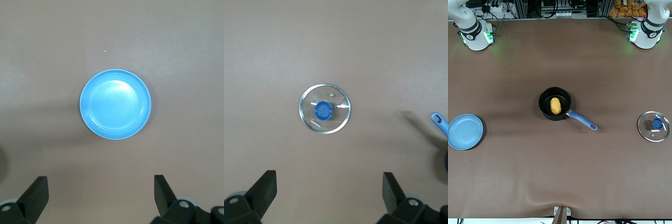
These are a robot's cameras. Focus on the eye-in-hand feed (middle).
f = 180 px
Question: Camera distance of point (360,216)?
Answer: Approximately 0.664 metres.

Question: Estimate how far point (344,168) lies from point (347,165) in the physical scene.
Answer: Approximately 0.019 metres.

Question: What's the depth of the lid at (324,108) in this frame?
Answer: Approximately 0.567 metres.

